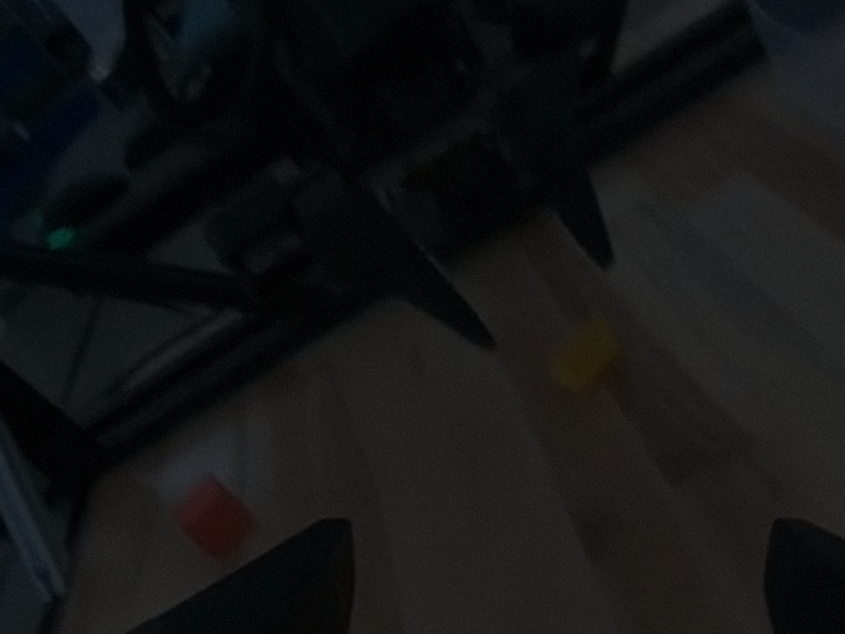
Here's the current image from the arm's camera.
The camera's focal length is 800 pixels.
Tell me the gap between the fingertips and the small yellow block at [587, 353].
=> Roughly 29.1 centimetres.
